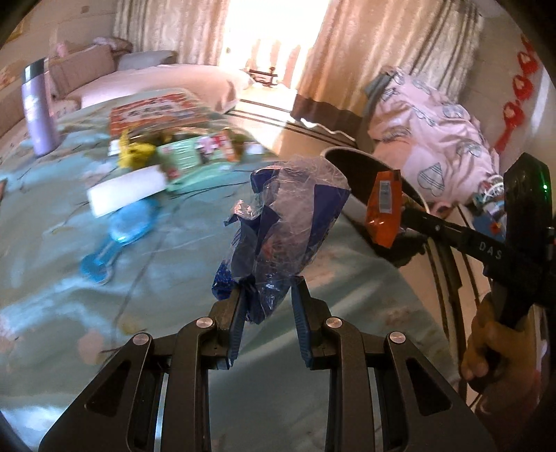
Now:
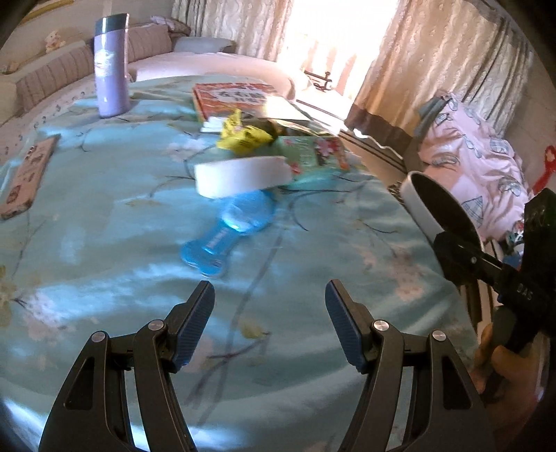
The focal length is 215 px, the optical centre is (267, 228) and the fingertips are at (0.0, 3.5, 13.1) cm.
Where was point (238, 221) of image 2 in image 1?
[122, 232]
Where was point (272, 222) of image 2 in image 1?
[154, 228]
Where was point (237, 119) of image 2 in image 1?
[124, 139]
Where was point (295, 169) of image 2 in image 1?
[173, 173]
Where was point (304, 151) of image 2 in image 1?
[184, 153]
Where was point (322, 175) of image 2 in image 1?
[209, 172]
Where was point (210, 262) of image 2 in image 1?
[99, 272]
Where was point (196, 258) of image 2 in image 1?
[89, 270]
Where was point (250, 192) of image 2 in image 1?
[132, 205]
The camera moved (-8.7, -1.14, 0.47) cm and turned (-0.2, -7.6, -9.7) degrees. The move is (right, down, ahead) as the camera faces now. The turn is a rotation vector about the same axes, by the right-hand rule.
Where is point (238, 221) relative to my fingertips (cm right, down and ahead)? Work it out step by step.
Match in image 1: (122, 232)
Lens distortion: too large to triangulate
Depth ~ 17.7 cm
Right of the camera = (x - centre x) * depth / focal length = (238 - 267) * 17.7 / 215 = -2.4 cm
Down from the camera = (y - centre y) * depth / focal length = (221 - 228) * 17.7 / 215 = -0.6 cm
From the fingertips = (right, down, depth) - fingertips = (-2.4, -0.6, 17.7) - (0.0, 3.5, 13.1) = (-2.4, -4.1, 4.6) cm
Between the fingers? no
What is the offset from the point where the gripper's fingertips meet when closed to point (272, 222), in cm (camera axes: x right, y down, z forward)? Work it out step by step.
Match in image 1: (154, 228)
Lens distortion: too large to triangulate
Depth ~ 19.9 cm
Right of the camera = (x - centre x) * depth / focal length = (272 - 267) * 19.9 / 215 = 0.5 cm
Down from the camera = (y - centre y) * depth / focal length = (222 - 228) * 19.9 / 215 = -0.6 cm
From the fingertips = (right, down, depth) - fingertips = (0.5, -0.6, 19.9) - (0.0, 3.5, 13.1) = (0.5, -4.1, 6.8) cm
Between the fingers? no
